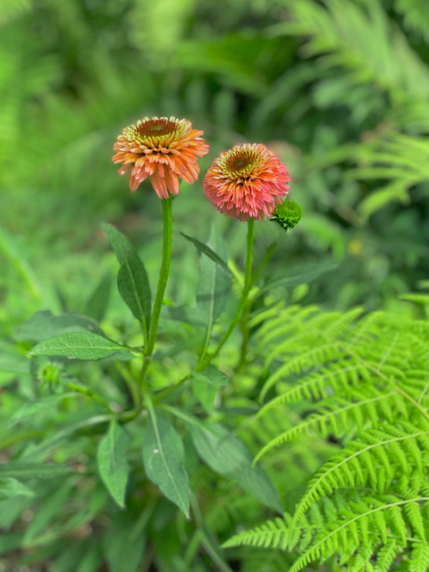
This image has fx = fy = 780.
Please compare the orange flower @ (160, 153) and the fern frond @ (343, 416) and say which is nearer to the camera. the orange flower
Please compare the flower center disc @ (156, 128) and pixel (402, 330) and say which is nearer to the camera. the flower center disc @ (156, 128)
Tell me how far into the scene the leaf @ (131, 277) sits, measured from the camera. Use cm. approximately 62.4 centimetres
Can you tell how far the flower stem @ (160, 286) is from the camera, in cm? approximately 56.4 centimetres
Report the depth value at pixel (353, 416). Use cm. approximately 64.5 centimetres
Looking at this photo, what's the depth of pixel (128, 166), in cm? approximately 54.3 centimetres
